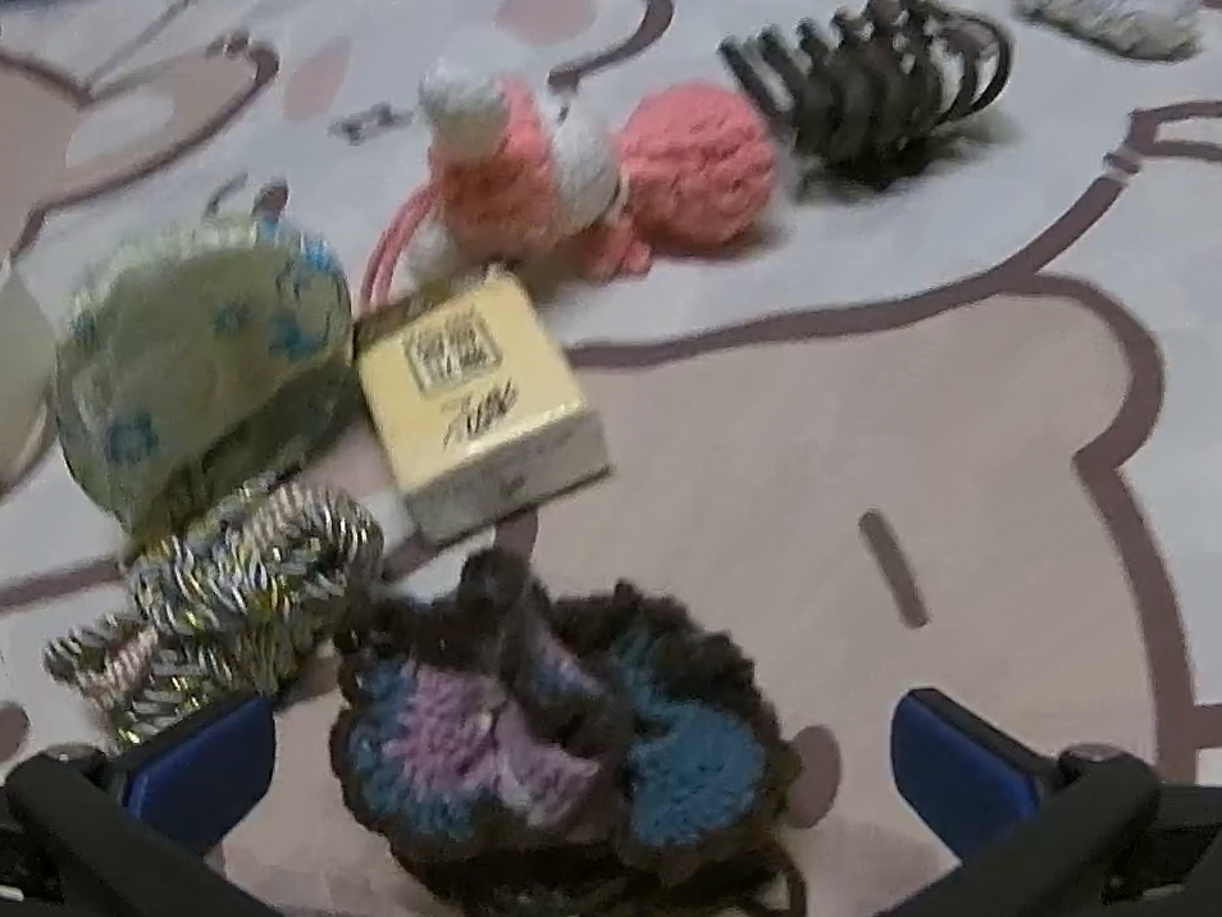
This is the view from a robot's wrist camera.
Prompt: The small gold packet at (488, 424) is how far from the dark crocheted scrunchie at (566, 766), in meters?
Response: 0.101

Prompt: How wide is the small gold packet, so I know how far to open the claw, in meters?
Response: 0.053

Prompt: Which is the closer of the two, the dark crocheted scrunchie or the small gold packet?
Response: dark crocheted scrunchie

